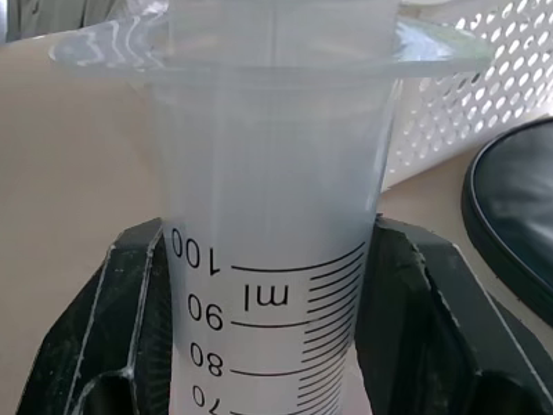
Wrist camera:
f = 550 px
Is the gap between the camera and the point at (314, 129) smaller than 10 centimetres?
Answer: Yes
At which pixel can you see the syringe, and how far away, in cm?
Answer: (271, 293), 8.0 centimetres
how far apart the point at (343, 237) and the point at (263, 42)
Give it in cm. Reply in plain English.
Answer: Around 3.0 centimetres, point to point.
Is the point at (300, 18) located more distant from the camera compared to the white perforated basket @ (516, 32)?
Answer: No
